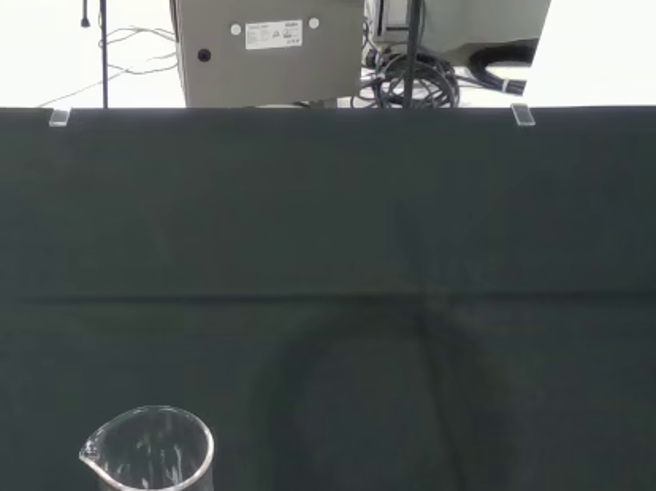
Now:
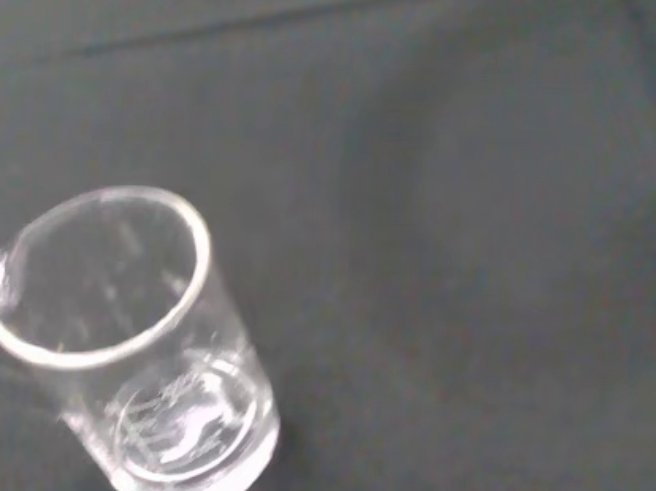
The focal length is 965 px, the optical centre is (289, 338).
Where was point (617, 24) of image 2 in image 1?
[413, 339]
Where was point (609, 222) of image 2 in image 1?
[402, 453]
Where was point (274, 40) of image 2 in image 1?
[211, 312]
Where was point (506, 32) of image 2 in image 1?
[351, 332]
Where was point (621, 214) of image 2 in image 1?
[409, 450]
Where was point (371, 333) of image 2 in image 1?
out of view
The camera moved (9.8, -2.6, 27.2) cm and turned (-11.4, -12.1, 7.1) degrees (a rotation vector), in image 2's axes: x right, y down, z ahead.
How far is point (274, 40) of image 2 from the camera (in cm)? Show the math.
In image 1: (211, 312)
Lens distortion: small
Corrected for the turn = (211, 312) rotated by (11.4, 12.1, -7.1) degrees = (401, 113)
Parallax in x = 401 − 274 = 127 px
Pixels from centre = 401 − 289 = 112 px
Depth = (focal length × move right − pixels from centre × move ahead) / parallax = (965 × 9.8 − 112 × 27.2) / 127 = (9457 − 3046.4) / 127 = 6410.6 / 127 = 50.5 cm
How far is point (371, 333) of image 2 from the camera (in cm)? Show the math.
In image 1: out of view, so can't triangulate
Depth ≈ 37.4 cm
